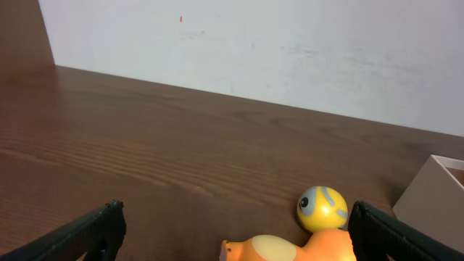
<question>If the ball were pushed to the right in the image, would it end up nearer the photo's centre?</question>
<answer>no</answer>
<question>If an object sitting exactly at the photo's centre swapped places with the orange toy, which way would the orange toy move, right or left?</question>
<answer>left</answer>
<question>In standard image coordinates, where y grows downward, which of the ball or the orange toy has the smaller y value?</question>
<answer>the ball</answer>
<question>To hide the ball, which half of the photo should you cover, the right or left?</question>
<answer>right</answer>
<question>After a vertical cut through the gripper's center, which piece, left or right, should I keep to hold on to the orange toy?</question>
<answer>right</answer>
